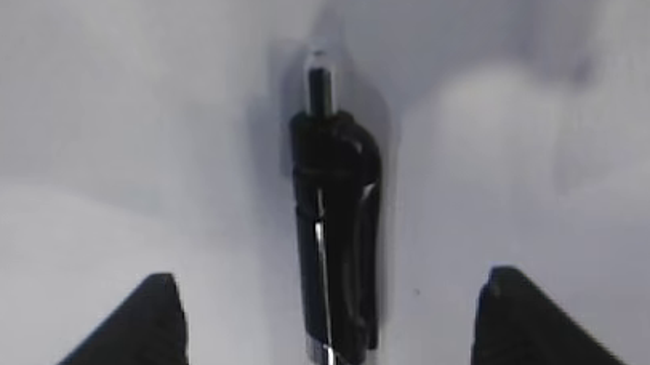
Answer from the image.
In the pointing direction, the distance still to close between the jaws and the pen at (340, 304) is 2 cm.
